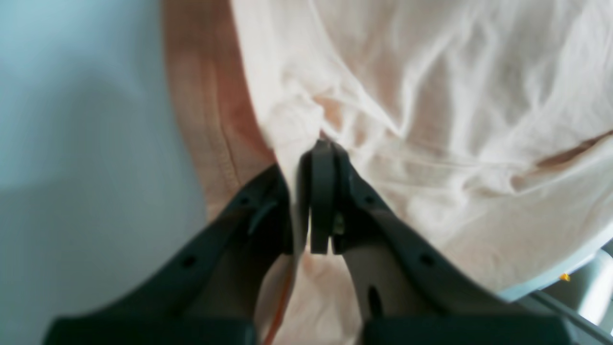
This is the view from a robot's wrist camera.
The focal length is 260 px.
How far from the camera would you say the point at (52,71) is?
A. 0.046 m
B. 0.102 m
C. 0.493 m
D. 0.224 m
B
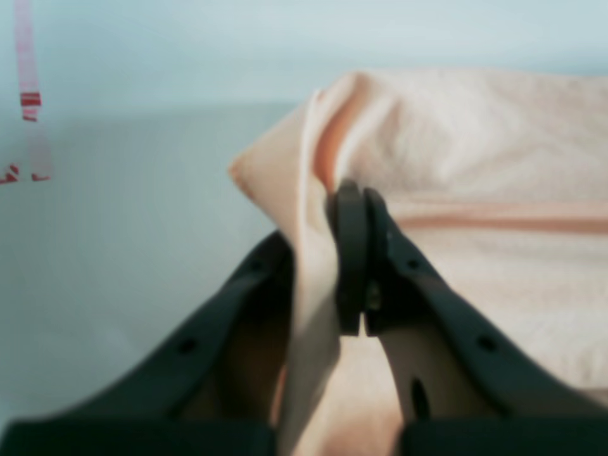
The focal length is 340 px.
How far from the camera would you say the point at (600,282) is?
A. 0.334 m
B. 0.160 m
B
